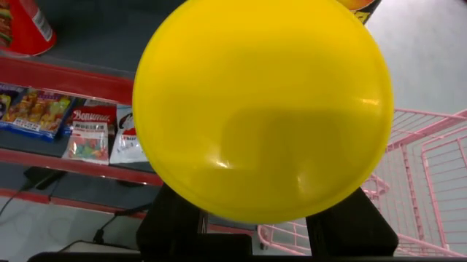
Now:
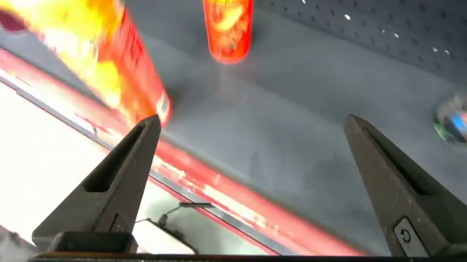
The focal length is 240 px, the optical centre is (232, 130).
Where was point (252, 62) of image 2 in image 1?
out of view
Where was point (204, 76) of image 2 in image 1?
[89, 12]
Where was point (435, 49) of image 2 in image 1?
out of view
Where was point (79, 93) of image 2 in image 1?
out of view
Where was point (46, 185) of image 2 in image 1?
out of view
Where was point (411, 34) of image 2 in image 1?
out of view
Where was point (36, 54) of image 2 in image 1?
out of view
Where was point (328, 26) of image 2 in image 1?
out of view
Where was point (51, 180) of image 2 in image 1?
out of view
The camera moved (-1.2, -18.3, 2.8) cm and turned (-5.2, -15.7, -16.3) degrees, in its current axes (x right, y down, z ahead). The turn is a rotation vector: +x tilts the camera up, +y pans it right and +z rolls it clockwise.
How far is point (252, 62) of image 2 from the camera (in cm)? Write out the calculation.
Same point in image 1: out of view, so can't triangulate
Depth by eye ≈ 37.9 cm
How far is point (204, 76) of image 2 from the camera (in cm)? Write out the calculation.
Same point in image 1: (89, 12)
Lens distortion: small
Without the rotation = (89, 12) rotated by (5.2, 15.7, 16.3) degrees = (200, -29)
Shift in y = -29 - 76 = -105 px
Pixels from centre = -29 - 130 = -159 px
Depth = (focal length × move down - pixels from centre × move ahead) / shift = (240 × (-18.3) - (-159) × 2.8) / (-105) = (-4392 - (-445.2)) / (-105) = -3946.8 / (-105) = 37.6 cm
